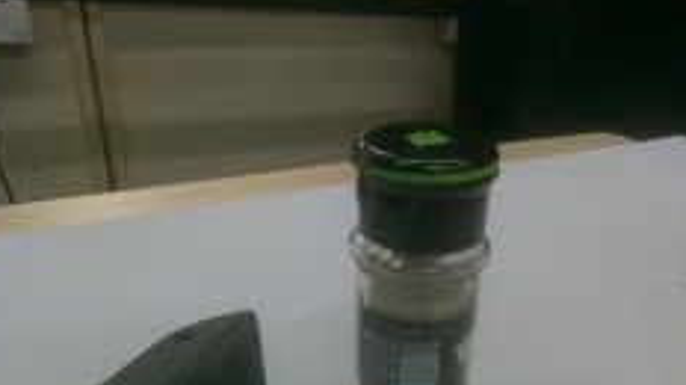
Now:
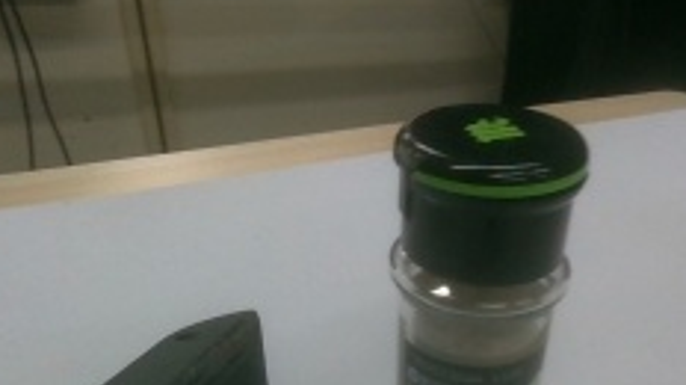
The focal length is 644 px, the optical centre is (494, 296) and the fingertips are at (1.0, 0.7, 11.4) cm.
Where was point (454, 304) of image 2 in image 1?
[400, 271]
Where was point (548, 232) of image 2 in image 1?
[472, 212]
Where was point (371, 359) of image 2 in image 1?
[333, 347]
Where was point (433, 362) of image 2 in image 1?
[384, 321]
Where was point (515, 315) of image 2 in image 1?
[449, 278]
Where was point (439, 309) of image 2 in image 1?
[388, 275]
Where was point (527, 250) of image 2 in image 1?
[456, 225]
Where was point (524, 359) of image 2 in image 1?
[458, 318]
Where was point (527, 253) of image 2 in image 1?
[456, 228]
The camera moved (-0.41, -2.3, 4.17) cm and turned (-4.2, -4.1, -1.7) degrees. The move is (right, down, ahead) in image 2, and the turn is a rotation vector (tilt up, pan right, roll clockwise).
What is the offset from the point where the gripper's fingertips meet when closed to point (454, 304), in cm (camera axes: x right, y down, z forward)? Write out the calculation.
Match in image 1: (400, 271)
Lens distortion: small
Without the rotation = (400, 271) rotated by (4.2, 4.1, 1.7) degrees = (448, 222)
Parallax in y = 222 - 304 = -82 px
Pixels from centre = 222 - 296 = -74 px
Depth = (focal length * move down - pixels from centre * move ahead) / parallax = (644 * (-2.3) - (-74) * 4.17) / (-82) = (-1481.2 - (-308.58)) / (-82) = -1172.62 / (-82) = 14.3 cm
Right of the camera = (x - centre x) * depth / focal length = (454 - 494) * 14.3 / 644 = -0.9 cm
Down from the camera = (y - centre y) * depth / focal length = (304 - 296) * 14.3 / 644 = 0.2 cm
Offset = (right, down, depth) - fingertips = (-0.9, 0.2, 14.3) - (1.0, 0.7, 11.4) = (-1.9, -0.5, 2.9) cm
Would the fingertips close on that exact spot? no
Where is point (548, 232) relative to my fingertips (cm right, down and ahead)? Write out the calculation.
Match in image 1: (472, 212)
Lens distortion: small
Without the rotation = (472, 212) rotated by (4.2, 4.1, 1.7) degrees = (521, 163)
Parallax in y = 163 - 232 = -69 px
Pixels from centre = 163 - 296 = -133 px
Depth = (focal length * move down - pixels from centre * move ahead) / parallax = (644 * (-2.3) - (-133) * 4.17) / (-69) = (-1481.2 - (-554.61)) / (-69) = -926.59 / (-69) = 13.4 cm
Right of the camera = (x - centre x) * depth / focal length = (548 - 494) * 13.4 / 644 = 1.1 cm
Down from the camera = (y - centre y) * depth / focal length = (232 - 296) * 13.4 / 644 = -1.3 cm
Offset = (right, down, depth) - fingertips = (1.1, -1.3, 13.4) - (1.0, 0.7, 11.4) = (0.1, -2.0, 2.0) cm
Would the fingertips close on that exact spot? no
